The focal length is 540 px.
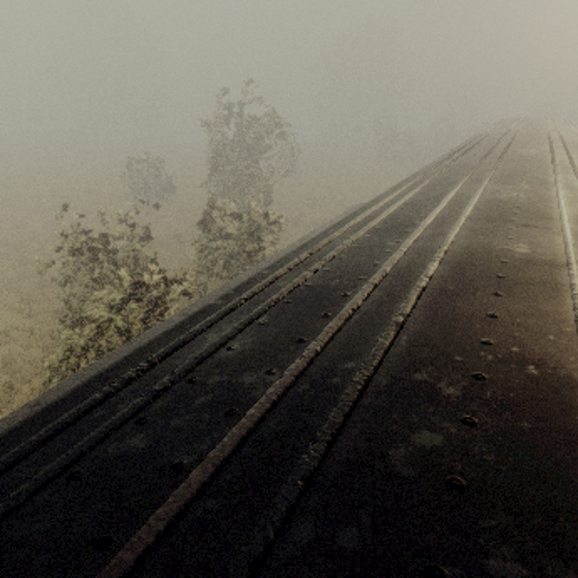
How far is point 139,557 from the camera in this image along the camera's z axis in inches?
58.6

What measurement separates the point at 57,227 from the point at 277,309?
2460 cm

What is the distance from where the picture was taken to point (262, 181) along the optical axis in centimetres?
2368

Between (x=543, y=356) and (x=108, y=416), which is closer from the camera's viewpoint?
(x=108, y=416)

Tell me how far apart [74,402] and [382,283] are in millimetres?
1870

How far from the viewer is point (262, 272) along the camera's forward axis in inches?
162

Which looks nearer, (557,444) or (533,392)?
(557,444)

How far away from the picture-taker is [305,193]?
111 feet

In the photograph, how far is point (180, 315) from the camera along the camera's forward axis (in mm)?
3436

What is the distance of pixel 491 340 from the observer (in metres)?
2.55

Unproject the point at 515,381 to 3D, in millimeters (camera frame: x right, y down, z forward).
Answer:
(906, 355, 2234)

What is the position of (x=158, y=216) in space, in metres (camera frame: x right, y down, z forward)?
(-6.82, -3.83, 27.67)

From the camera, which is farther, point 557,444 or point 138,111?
point 138,111

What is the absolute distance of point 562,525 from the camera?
5.12 ft

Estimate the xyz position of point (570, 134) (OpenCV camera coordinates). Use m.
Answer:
(8.53, -4.69, 15.72)

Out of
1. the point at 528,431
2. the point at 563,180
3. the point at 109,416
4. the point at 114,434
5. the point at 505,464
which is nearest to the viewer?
the point at 505,464

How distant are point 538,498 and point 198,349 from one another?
1689 mm

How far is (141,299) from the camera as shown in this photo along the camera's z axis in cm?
1115

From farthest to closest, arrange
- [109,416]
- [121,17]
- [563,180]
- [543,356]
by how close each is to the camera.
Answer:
1. [121,17]
2. [563,180]
3. [543,356]
4. [109,416]

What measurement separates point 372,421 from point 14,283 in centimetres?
1913

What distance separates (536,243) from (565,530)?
2989 mm
